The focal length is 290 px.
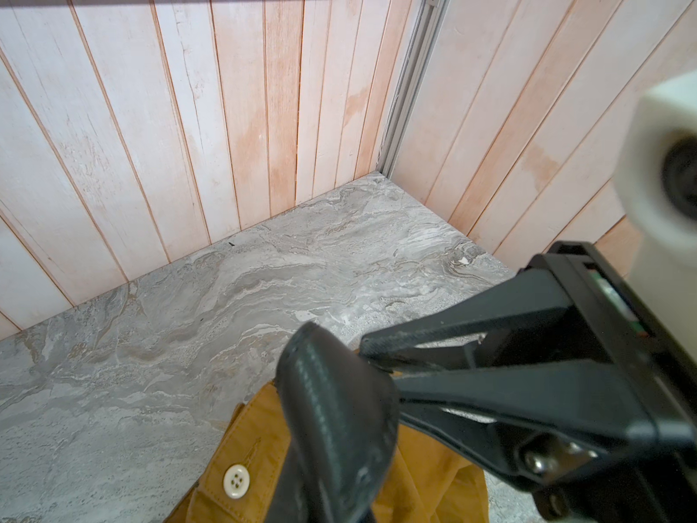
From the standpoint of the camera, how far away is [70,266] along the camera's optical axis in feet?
1.166

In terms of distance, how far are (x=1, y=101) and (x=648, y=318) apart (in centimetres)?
46.2

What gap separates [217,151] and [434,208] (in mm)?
509

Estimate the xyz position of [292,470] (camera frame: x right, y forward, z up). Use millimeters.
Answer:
(-14, 69, -48)

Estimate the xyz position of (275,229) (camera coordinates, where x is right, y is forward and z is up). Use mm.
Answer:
(-149, 567, 58)

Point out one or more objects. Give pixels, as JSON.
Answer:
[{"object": "pale button", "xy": [235, 480]}]

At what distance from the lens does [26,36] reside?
228 millimetres

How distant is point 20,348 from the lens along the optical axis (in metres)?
0.343

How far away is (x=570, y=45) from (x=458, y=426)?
1.911 feet

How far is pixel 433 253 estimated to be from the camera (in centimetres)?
61.5

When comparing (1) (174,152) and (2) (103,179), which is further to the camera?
(1) (174,152)

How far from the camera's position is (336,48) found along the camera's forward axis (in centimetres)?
47.3

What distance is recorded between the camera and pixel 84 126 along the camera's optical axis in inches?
11.47

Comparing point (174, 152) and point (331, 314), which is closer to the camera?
point (174, 152)

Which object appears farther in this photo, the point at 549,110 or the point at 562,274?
the point at 549,110

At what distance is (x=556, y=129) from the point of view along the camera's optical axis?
53.2 cm

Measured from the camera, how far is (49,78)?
0.829ft

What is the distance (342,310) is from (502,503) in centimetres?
30.0
